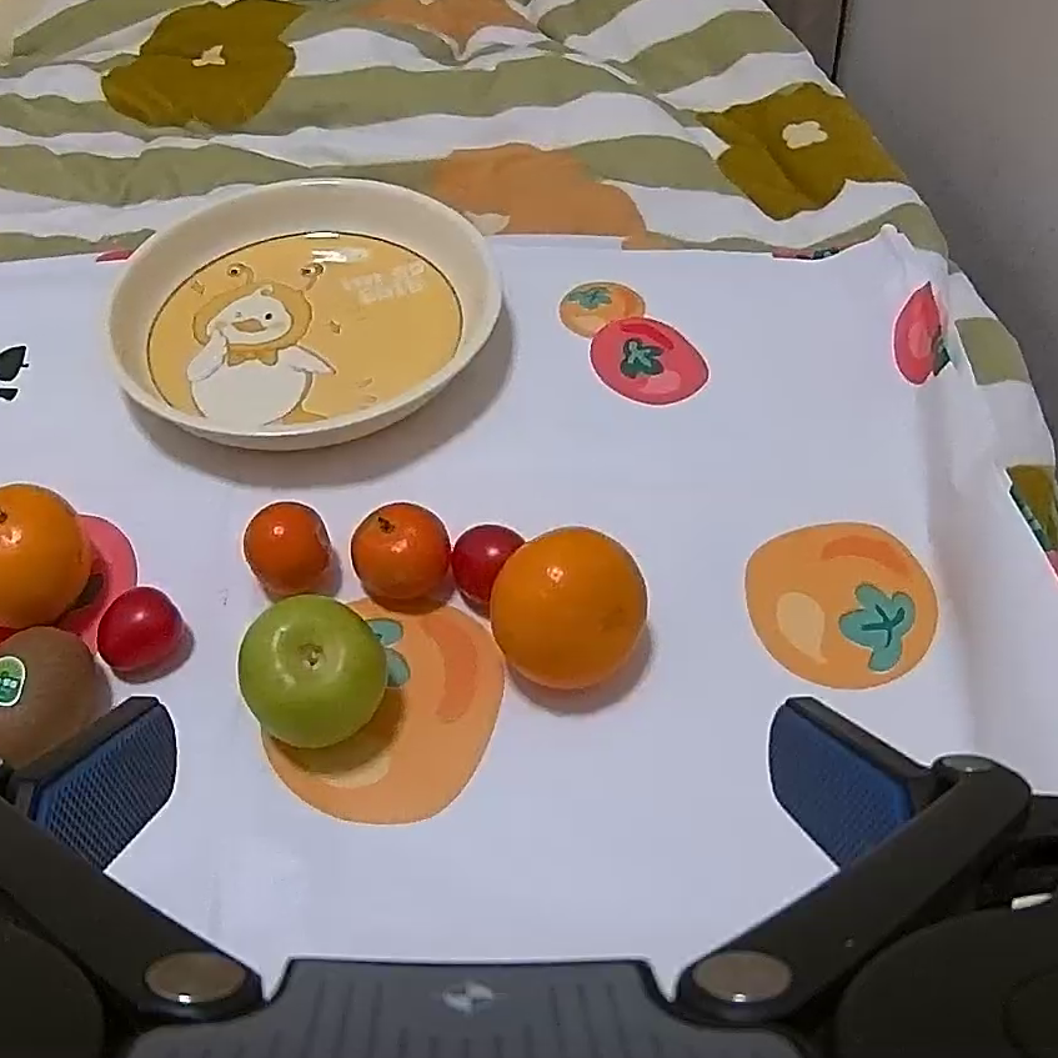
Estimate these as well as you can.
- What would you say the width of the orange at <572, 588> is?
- 5.5 cm
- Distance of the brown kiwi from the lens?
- 29.9 cm
